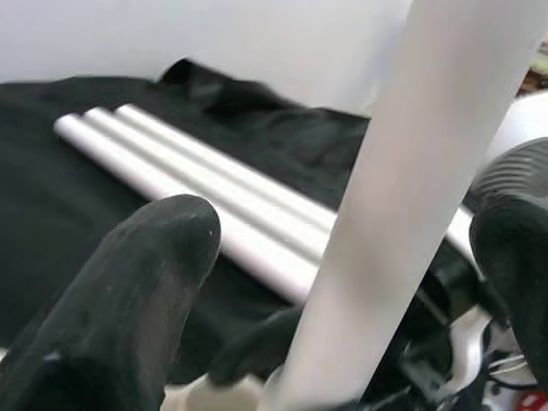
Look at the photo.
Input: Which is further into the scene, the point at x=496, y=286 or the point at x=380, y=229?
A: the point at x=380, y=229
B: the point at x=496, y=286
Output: A: the point at x=380, y=229
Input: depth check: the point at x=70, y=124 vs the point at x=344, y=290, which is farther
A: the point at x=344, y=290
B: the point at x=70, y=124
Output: B: the point at x=70, y=124
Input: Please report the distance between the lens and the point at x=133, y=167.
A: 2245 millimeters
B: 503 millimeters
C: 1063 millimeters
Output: B: 503 millimeters
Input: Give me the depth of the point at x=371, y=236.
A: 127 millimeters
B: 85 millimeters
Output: A: 127 millimeters
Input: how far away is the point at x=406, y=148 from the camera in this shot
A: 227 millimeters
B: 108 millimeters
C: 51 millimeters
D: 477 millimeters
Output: B: 108 millimeters
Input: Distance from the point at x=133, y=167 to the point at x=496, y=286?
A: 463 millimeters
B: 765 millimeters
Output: A: 463 millimeters
